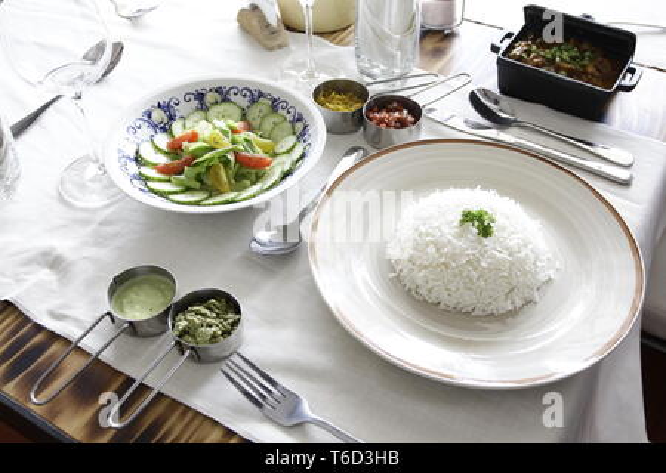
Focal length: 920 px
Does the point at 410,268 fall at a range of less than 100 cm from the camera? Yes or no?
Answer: yes
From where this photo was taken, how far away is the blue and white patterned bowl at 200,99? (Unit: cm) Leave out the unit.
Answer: 94.0
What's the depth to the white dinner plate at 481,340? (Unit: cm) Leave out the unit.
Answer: 74.5
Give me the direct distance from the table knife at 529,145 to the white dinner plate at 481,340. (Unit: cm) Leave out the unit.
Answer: 25.5
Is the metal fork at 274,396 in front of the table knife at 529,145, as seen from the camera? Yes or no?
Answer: yes
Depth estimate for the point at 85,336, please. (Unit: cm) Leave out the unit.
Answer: 75.7
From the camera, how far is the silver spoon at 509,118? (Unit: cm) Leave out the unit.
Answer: 95.0
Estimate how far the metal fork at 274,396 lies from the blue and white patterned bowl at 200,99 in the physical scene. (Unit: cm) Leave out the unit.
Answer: 35.5
